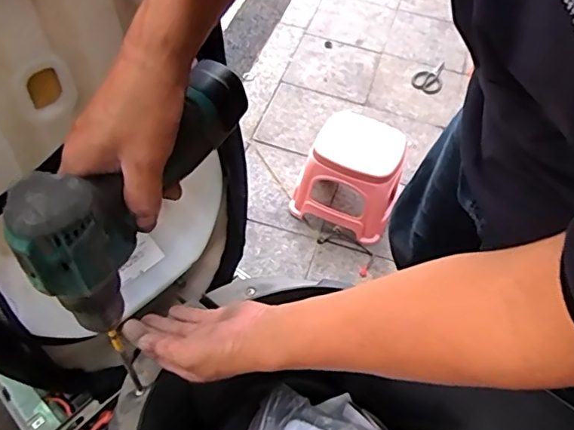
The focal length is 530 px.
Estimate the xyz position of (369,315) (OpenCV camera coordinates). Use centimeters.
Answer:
(5.6, 6.8, 36.1)

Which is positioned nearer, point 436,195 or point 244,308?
point 244,308

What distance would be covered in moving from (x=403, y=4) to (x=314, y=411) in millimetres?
1806

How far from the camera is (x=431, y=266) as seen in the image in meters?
0.36

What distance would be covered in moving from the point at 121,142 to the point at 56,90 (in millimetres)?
153

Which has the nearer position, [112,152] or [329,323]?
[112,152]

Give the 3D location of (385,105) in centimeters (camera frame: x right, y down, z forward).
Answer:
(32.6, -35.9, 175.7)

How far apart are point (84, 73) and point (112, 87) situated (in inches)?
5.45

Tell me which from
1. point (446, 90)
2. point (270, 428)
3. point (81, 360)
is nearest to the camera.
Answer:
point (81, 360)

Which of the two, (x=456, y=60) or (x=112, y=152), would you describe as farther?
(x=456, y=60)

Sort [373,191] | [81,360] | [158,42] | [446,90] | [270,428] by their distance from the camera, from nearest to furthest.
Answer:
[158,42], [81,360], [270,428], [373,191], [446,90]

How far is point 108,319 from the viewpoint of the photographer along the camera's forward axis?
409mm

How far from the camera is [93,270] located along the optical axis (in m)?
0.36

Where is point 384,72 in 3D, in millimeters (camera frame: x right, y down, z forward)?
(334, -492, 1832)

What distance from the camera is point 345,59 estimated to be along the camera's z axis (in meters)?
1.84

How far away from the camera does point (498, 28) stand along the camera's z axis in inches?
9.42

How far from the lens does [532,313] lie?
261mm

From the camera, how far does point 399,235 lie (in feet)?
2.54

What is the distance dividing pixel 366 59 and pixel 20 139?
62.02 inches

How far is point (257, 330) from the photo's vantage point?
445 millimetres

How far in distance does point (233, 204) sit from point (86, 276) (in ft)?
0.99

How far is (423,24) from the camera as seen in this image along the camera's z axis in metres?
1.99

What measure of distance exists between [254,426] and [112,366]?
0.18 metres
